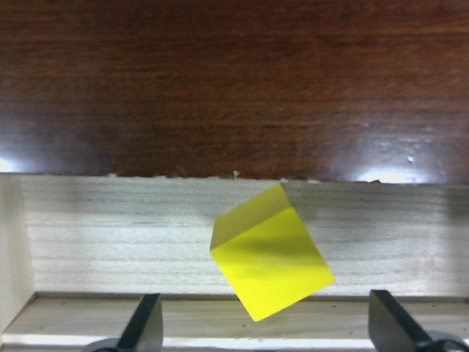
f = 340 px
Cam-frame end effector up/down to face the block: Up
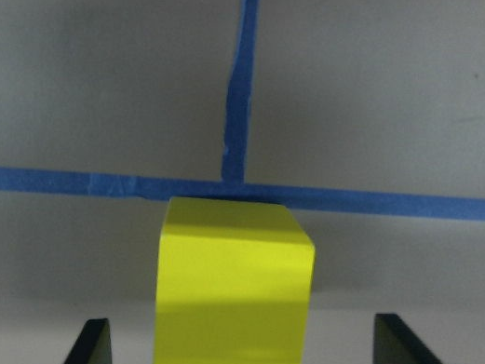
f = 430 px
Cam-frame end effector up/down to face the blue tape crossing at (236, 186): Up
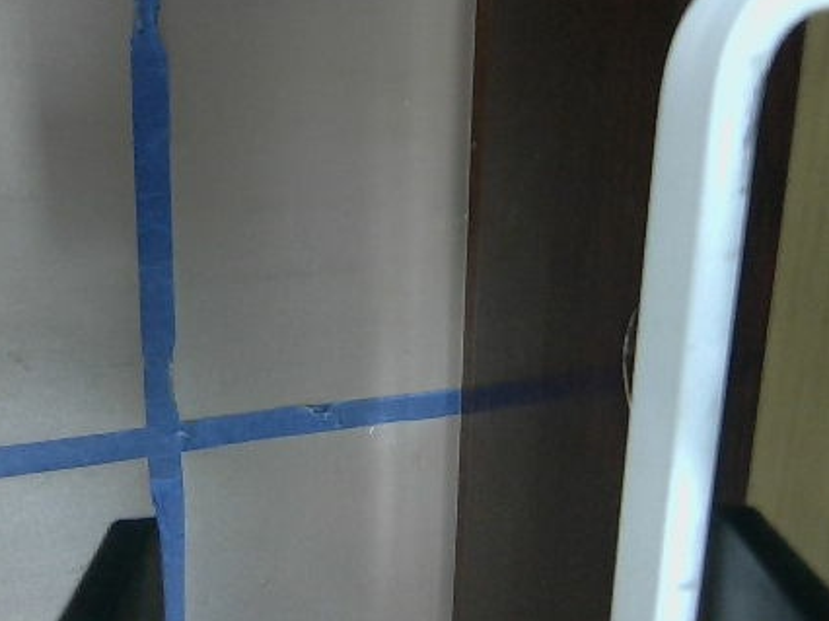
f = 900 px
Cam-frame end effector up/down to face the white bent handle at (684, 324): Up
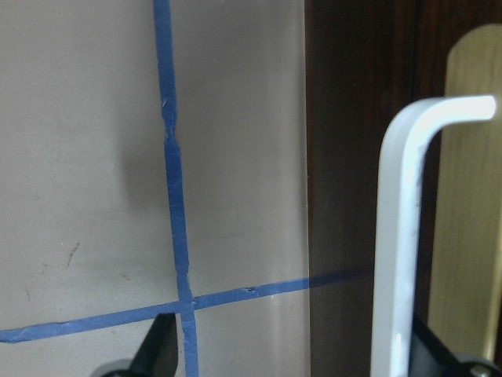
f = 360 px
Cam-frame end effector up/down to face the white handle at (395, 236): Up
